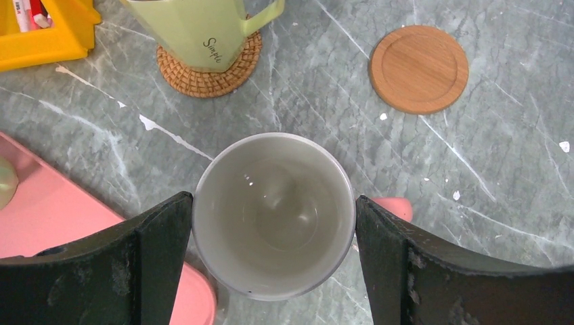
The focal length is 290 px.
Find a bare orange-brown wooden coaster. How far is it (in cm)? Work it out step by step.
Pixel: (418, 68)
Endpoints: (368, 69), (468, 69)
Size in pixels = 468 - 368 = 100 px
Actual size ~ 9.2 cm
Depth = focal length * actual size / size in pixels = 290 * 9.2 / 100 = 26.7 cm
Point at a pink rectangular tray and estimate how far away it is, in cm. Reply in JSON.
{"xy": [40, 223], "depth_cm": 27.3}
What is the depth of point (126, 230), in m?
0.092
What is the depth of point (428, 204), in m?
0.256
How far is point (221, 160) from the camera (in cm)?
15.0
